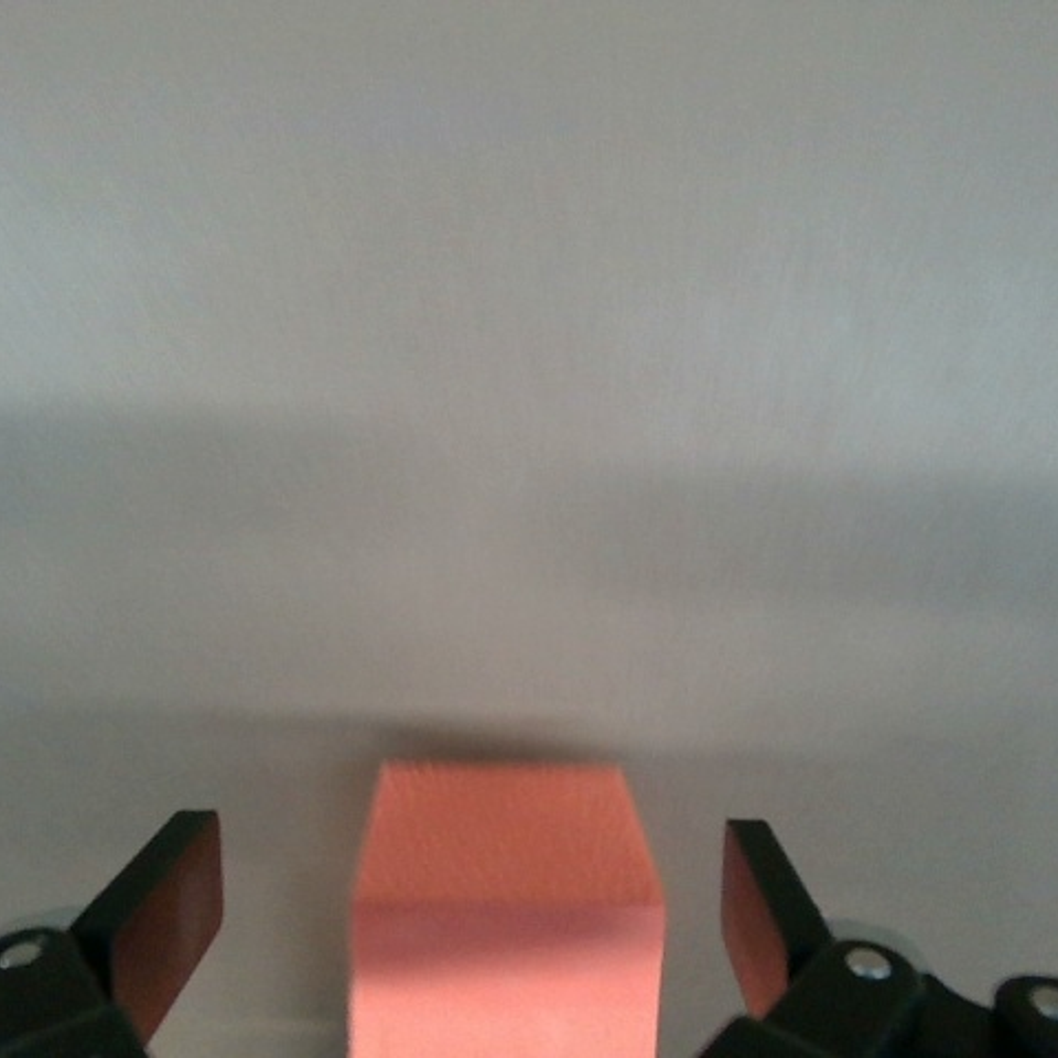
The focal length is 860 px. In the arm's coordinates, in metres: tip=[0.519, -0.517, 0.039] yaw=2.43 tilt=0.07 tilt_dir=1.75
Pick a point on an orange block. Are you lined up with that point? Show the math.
Orange block: pixel (510, 904)
Going straight down, the gripper lands at: (473, 861)
Offset right in the image ≈ 0.007 m
Offset up in the image ≈ -0.002 m
Image right, in the arm's axes = (cos(yaw), sin(yaw)) = (cos(2.43), sin(2.43)) = (-0.757, 0.653)
Image up, in the arm's axes = (-sin(yaw), cos(yaw)) = (-0.653, -0.757)
Move = offset right × image right + offset up × image up = 0.007 × (-0.757, 0.653) + (-0.002) × (-0.653, -0.757) = (-0.004, 0.006) m
Goal = tip + move = (0.519, -0.517) + (-0.004, 0.006) = (0.515, -0.511) m
Length of the move = √((-0.004)² + 0.006²) = 0.007 m
Lined up (within 0.02 m)? 0.007 < 0.02, so yes
